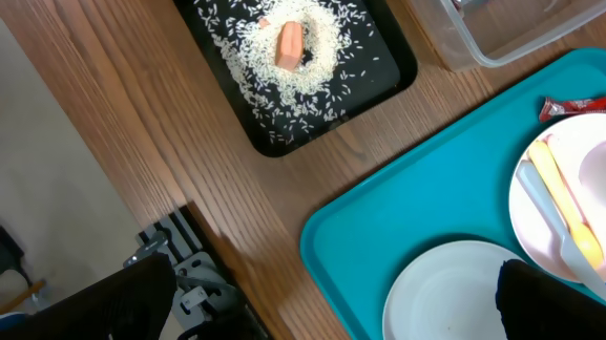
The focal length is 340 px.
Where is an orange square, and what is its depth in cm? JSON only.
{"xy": [288, 43], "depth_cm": 33.5}
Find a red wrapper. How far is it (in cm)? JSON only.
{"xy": [583, 106], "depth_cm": 37.2}
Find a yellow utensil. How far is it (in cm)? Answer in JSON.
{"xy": [563, 204], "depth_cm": 37.3}
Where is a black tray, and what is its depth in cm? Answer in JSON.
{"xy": [367, 57], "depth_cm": 37.6}
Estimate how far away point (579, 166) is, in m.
0.38
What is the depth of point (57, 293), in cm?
108.7
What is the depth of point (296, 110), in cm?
37.8
